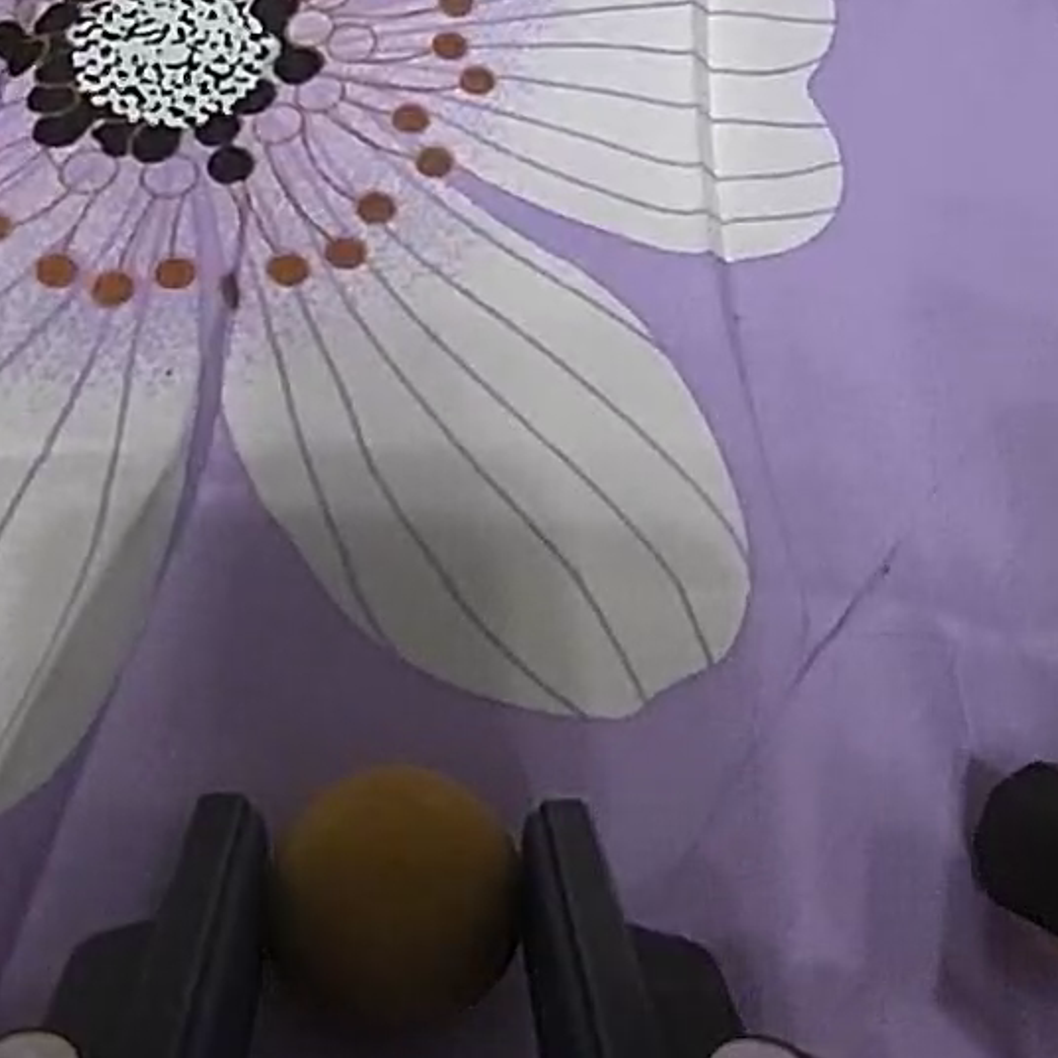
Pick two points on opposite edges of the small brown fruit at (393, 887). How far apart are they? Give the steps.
Real size ≈ 2.5 cm
Endpoints: (387, 1027), (399, 766)
Size in the image = √((399 − 387)² + (1027 − 766)²) = 261 px
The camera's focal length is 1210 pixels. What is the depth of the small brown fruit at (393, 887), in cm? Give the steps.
Depth = focal length × real size ÷ size in the image = 1210 × 2.5 ÷ 261 = 11.6 cm
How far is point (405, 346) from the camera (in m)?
0.167
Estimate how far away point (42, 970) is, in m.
0.115
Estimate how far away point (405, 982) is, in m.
0.107
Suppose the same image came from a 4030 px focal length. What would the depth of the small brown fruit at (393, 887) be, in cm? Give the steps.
Depth = focal length × real size ÷ size in the image = 4030 × 2.5 ÷ 261 = 38.6 cm
